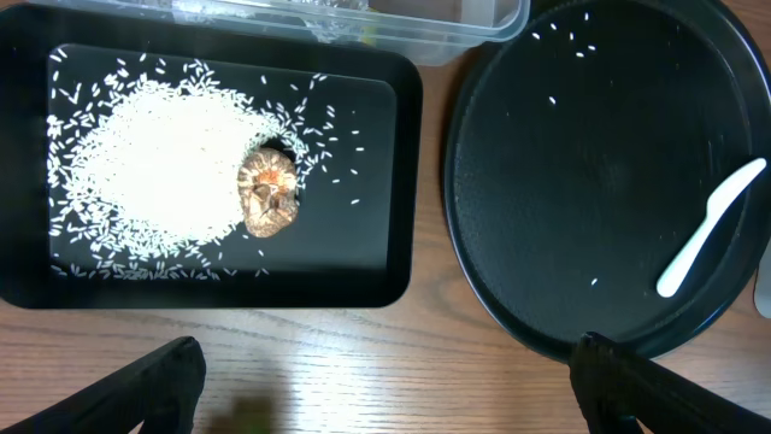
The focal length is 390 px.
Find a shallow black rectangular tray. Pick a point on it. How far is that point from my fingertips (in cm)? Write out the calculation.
Where the fingertips would meet: pixel (385, 355), depth: about 9.5 cm
Shallow black rectangular tray: pixel (339, 258), depth: about 32.3 cm
Forward = object depth - fingertip depth = 32.3 - 9.5 = 22.8 cm
Right of the fingertips: about -4.0 cm
Down from the fingertips: about 0.0 cm
Straight-line distance = sqrt(forward^2 + right^2 + down^2) = sqrt(22.8^2 + (-4.0)^2 + 0.0^2) = 23.1 cm
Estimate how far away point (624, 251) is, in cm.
38.1
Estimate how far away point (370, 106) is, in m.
0.315
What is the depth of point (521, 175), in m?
0.350
